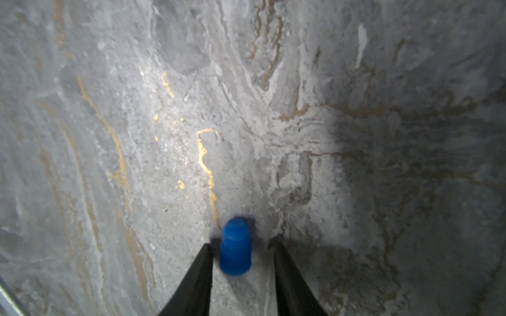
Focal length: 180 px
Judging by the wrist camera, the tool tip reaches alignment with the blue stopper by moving up.
